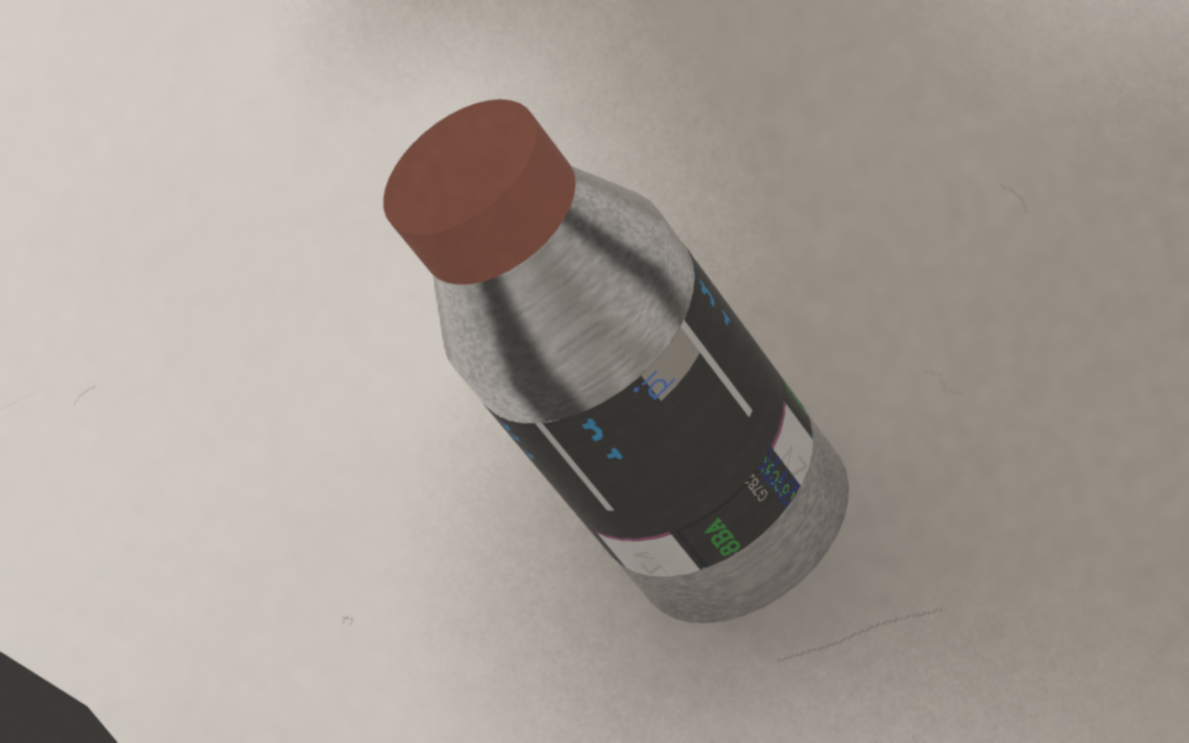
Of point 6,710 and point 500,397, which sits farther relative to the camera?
point 500,397

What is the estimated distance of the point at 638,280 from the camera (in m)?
0.508

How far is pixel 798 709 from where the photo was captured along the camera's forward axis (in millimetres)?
530

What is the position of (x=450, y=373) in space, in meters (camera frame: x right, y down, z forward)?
(-0.031, 0.000, 0.643)

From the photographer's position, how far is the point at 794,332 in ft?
1.951

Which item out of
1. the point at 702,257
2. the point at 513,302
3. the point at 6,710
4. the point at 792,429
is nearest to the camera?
the point at 6,710

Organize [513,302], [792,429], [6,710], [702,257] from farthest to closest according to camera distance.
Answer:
1. [702,257]
2. [792,429]
3. [513,302]
4. [6,710]

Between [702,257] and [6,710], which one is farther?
[702,257]

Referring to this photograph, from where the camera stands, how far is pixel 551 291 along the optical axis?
1.652 feet

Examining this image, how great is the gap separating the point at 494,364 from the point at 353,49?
0.825 feet

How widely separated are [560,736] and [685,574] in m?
0.040

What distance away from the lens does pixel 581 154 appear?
0.669 meters

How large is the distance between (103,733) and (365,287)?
0.779 feet

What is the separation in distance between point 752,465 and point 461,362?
0.183 ft

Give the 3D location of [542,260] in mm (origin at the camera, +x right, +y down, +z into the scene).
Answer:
(-9, -18, 502)

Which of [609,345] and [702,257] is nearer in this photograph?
[609,345]

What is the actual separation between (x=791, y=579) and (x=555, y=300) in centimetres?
7.9

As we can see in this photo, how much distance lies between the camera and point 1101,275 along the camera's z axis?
561mm

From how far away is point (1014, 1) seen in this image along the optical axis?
2.053 feet

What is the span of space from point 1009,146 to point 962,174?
0.035 ft

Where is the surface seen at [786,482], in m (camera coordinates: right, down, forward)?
(0.034, 0.020, 0.540)

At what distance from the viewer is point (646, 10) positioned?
0.692 meters

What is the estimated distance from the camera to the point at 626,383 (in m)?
0.512
